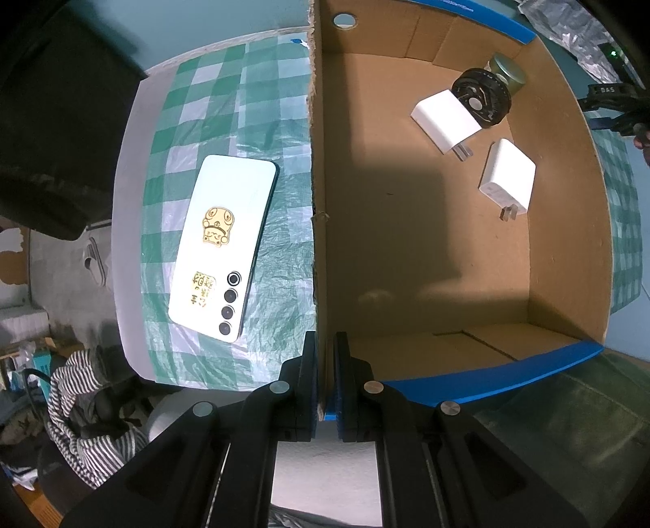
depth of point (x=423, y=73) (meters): 0.190
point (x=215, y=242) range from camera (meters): 0.198
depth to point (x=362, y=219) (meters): 0.198
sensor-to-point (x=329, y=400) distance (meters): 0.105
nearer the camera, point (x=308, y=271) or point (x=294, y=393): point (x=294, y=393)
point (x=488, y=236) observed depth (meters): 0.197
